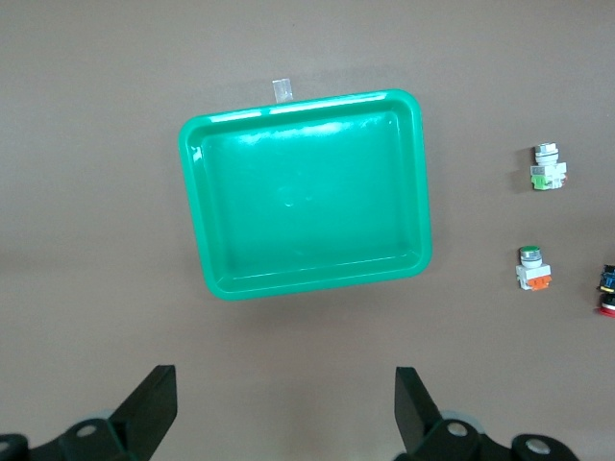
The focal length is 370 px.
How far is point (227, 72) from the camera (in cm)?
51.3
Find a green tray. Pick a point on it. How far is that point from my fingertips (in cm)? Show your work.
Where the fingertips would meet: at (287, 375), depth ≈ 16.4 cm
Green tray: at (308, 201), depth ≈ 55.2 cm
Forward = object depth - fingertip depth = 55.2 - 16.4 = 38.8 cm
Right of the fingertips ≈ 0.8 cm
Down from the fingertips ≈ -11.2 cm
Total distance = sqrt(forward^2 + right^2 + down^2) = sqrt(38.8^2 + 0.8^2 + (-11.2)^2) = 40.4 cm
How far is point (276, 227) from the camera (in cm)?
55.9
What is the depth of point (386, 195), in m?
0.552
